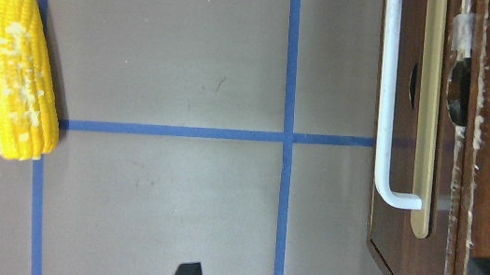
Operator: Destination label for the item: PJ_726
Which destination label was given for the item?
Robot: PJ_726
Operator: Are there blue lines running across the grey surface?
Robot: Yes, there are.
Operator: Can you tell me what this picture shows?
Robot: A grey surface crossed by blue lines, with a yellow corn cob on the left and a brown wooden piece bearing a white handle on the right.
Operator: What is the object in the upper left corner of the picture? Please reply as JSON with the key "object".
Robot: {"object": "yellow corn on the cob, probably a toy"}
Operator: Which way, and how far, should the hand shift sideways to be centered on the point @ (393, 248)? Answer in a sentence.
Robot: The left/right gap between the gripper fingers and the point @ (393, 248) measures 6.6 centimeters right.
